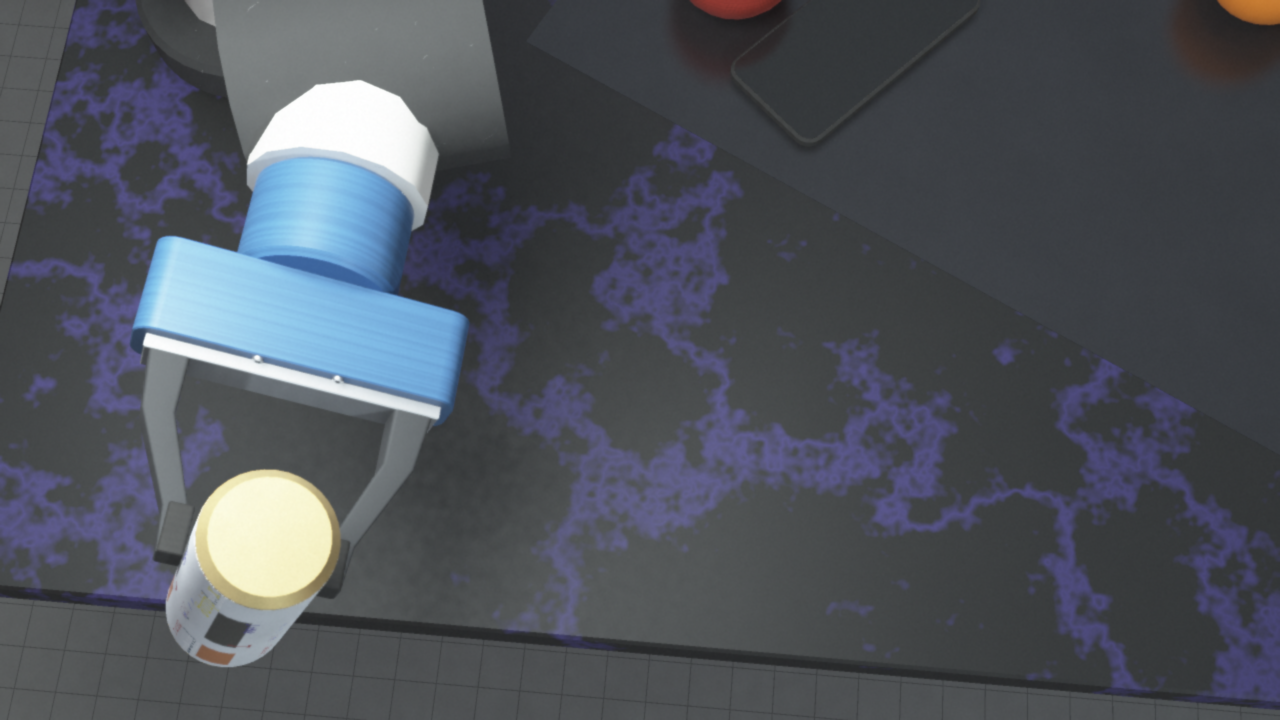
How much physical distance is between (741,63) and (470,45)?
32.5 centimetres

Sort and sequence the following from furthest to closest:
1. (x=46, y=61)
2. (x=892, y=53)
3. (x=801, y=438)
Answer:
(x=46, y=61)
(x=892, y=53)
(x=801, y=438)

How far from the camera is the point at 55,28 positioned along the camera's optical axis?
1701 mm

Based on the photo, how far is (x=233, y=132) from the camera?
97.6 cm

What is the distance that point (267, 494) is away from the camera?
58.6 cm

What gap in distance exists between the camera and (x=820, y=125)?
0.965 metres

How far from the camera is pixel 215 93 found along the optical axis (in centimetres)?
97.8

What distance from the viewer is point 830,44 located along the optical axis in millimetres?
985

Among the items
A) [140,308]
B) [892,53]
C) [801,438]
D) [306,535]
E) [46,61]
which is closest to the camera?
[306,535]

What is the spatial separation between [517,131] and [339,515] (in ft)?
0.857

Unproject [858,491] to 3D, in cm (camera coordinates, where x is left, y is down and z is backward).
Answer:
(-12.4, 7.4, -89.4)

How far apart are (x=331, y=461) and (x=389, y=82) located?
0.936 ft

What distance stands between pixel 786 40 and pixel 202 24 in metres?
0.359

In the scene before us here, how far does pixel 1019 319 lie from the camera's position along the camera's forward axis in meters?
0.930

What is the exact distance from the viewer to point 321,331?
2.188 feet

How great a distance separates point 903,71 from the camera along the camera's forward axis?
0.982 meters

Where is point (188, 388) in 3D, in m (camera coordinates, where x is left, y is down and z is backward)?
(0.262, 0.017, -0.918)

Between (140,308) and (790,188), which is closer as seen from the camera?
(140,308)

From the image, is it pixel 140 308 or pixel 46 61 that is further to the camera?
pixel 46 61

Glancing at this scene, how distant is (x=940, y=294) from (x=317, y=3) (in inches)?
16.51

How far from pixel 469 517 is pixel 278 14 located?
319 mm

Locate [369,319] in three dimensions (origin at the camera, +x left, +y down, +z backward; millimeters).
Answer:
(116, -17, -676)
